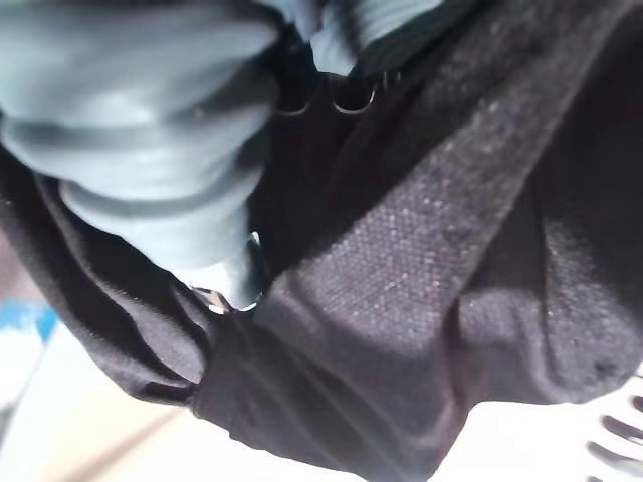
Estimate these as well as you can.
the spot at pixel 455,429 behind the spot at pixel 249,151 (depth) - 3.4 cm
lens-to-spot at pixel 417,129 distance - 6.8 cm
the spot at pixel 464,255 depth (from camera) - 7.6 cm
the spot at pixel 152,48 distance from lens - 4.5 cm
